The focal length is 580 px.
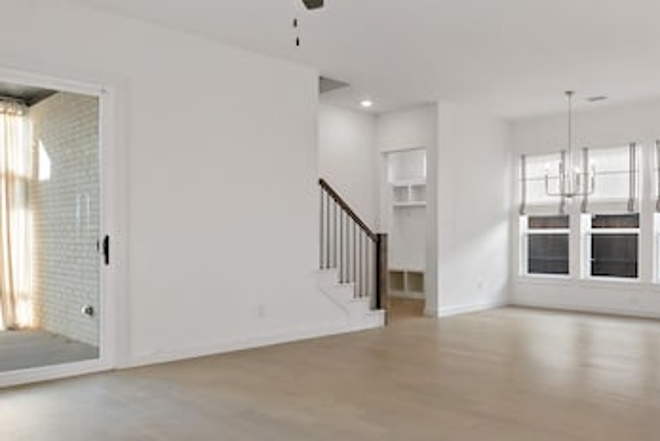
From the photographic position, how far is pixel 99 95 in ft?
17.7

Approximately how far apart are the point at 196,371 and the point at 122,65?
276 centimetres

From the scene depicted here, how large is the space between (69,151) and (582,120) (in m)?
6.85

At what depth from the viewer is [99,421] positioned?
3932 millimetres

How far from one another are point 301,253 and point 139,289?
181 centimetres

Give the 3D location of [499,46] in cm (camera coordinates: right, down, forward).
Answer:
(172, -175, 572)

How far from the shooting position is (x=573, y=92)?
7.34 metres

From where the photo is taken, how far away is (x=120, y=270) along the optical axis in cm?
539

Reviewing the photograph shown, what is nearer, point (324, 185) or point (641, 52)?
point (641, 52)

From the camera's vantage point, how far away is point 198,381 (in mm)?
4873

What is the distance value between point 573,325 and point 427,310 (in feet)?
6.85

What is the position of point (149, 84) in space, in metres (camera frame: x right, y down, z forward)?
(-1.60, -1.23, 5.60)

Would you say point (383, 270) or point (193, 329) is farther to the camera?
point (383, 270)

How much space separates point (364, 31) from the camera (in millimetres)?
5491

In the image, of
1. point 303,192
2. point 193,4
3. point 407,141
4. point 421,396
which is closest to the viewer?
point 421,396

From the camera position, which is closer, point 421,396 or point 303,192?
point 421,396

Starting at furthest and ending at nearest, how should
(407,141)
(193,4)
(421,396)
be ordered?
(407,141) > (193,4) > (421,396)

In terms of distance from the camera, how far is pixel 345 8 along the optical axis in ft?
16.3

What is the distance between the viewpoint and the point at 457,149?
8553 millimetres

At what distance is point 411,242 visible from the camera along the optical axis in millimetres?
9572

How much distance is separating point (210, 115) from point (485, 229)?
15.9 ft

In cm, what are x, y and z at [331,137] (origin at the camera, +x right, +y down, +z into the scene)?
(7, -129, 922)

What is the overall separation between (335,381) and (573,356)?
2385mm
